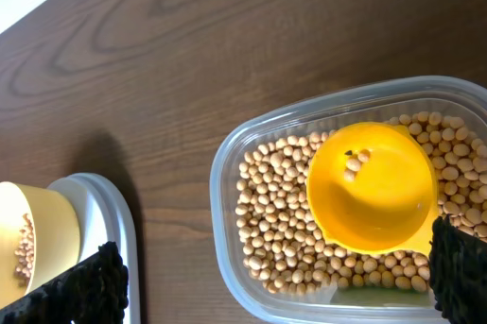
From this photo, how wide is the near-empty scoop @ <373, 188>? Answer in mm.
around 64 mm
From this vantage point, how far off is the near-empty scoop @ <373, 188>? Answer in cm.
around 17.5 cm
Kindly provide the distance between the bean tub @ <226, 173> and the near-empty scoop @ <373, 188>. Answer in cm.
around 8.8 cm
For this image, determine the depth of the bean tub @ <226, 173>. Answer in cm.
around 19.1 cm
